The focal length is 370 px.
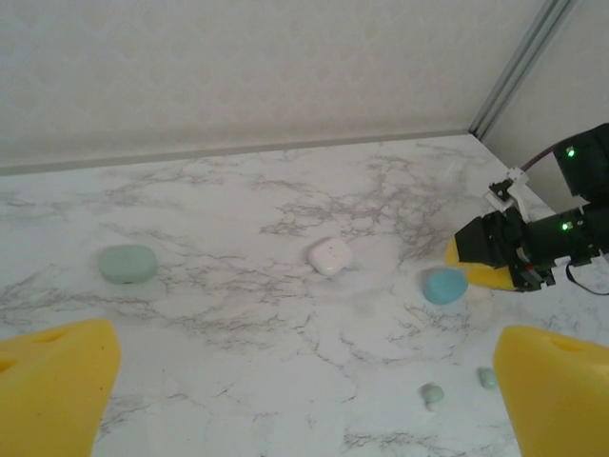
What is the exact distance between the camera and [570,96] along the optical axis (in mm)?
692

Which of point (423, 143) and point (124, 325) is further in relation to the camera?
point (423, 143)

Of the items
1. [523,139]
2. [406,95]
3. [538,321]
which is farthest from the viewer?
[523,139]

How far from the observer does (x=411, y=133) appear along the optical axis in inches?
31.15

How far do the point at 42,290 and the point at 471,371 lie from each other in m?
0.486

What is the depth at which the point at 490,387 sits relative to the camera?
41.8 cm

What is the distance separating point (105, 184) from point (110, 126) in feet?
0.290

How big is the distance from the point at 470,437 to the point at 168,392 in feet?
1.010

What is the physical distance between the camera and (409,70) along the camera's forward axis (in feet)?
2.185

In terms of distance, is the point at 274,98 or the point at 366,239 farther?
the point at 274,98

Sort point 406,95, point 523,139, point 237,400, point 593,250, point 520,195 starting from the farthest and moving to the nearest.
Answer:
point 523,139 → point 406,95 → point 520,195 → point 593,250 → point 237,400

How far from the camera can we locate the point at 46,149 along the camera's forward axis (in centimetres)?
51.7

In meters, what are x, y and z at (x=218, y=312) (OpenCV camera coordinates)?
(-0.095, 0.095, 0.416)

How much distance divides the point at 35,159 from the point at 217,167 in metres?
0.251

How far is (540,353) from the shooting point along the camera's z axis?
2.93 inches

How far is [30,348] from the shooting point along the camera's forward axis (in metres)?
0.074

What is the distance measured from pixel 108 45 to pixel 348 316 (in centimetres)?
44.2

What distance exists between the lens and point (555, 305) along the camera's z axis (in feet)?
1.730

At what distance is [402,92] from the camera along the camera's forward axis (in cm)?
70.1

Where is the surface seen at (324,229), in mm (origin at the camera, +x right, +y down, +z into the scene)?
(31, 3, 535)

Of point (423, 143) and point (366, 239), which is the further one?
point (423, 143)

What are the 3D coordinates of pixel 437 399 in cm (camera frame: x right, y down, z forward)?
(14.2, 18.1, 38.9)

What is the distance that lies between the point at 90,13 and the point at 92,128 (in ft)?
0.509
